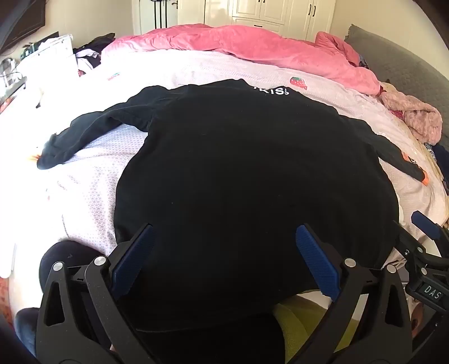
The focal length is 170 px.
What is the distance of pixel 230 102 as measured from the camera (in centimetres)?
29.5

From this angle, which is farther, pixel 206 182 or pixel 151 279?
pixel 206 182

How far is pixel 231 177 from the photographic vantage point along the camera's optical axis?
19.2 centimetres

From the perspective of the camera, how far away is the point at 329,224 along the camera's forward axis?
6.60 inches

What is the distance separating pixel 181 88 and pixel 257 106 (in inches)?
6.62

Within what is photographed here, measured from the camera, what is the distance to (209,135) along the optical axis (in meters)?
0.233

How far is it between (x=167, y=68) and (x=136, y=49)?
1.564 feet

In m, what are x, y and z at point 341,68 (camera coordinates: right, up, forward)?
(0.480, 0.448, 0.474)

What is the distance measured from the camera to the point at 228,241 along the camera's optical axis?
6.06 inches

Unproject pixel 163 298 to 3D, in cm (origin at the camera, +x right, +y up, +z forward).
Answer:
(-5.5, -10.8, 12.1)

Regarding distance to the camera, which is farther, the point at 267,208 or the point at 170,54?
the point at 170,54

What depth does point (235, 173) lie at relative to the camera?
0.197m

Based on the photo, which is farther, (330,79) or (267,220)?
(330,79)

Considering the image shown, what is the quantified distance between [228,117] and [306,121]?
151mm

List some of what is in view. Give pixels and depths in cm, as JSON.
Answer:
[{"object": "pale patterned bedspread", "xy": [93, 179], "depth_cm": 18.0}]

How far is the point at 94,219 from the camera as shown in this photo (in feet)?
0.519

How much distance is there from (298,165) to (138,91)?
37.2cm

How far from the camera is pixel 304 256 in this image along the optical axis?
9.3cm
